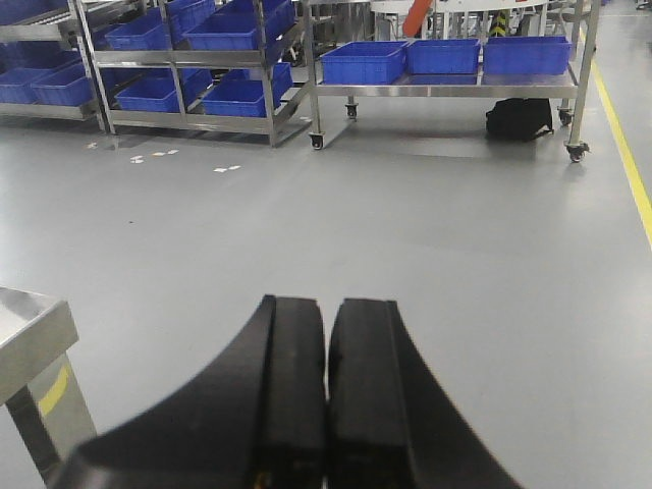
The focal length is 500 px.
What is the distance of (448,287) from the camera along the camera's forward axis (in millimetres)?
1625

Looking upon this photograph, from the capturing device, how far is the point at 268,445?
74mm

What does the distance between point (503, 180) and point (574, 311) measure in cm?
95.4

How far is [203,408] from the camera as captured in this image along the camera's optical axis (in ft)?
0.249

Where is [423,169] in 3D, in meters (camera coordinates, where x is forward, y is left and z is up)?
(2.491, -0.560, 0.259)

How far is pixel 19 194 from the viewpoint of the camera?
99.32 inches

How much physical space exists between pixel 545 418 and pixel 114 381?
108.8 centimetres

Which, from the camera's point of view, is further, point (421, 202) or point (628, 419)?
point (421, 202)

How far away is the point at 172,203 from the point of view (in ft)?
7.653

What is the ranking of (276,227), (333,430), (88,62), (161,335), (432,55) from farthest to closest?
(88,62)
(432,55)
(276,227)
(161,335)
(333,430)

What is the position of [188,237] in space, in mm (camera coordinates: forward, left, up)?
(2031, 493, -66)

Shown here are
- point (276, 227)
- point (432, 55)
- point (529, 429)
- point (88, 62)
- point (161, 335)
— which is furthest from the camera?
point (88, 62)

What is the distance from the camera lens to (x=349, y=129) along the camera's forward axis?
10.331 feet

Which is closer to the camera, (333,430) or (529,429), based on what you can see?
(333,430)

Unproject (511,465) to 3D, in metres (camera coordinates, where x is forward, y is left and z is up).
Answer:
(1.086, -0.435, -0.526)

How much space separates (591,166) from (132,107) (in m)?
2.599

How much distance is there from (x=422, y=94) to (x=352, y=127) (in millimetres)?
700

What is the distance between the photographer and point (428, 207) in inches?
83.66

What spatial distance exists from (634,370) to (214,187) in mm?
1840

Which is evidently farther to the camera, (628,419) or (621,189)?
(621,189)

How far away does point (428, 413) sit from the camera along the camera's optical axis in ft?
0.259

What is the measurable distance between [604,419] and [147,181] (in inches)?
86.01

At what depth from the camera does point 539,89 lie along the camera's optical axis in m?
2.339
